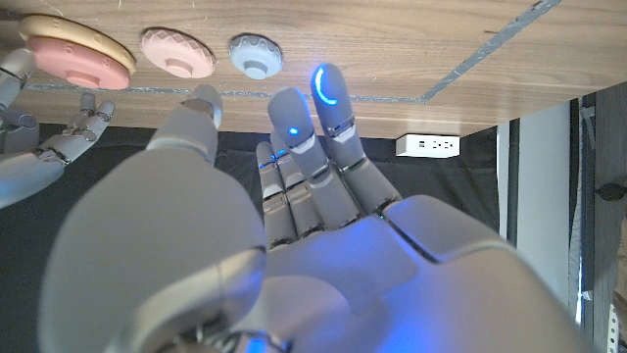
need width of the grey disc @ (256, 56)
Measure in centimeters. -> 5.8
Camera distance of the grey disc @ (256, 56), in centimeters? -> 23.8
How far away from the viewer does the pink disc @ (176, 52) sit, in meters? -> 0.237
